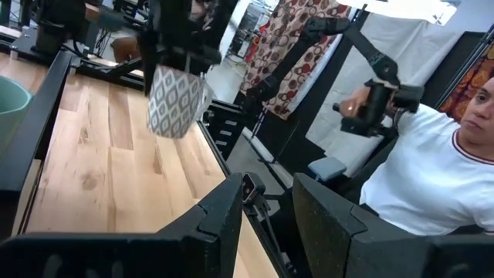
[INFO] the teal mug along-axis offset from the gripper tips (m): 0.12
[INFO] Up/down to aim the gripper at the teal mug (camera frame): up
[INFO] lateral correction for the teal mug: left
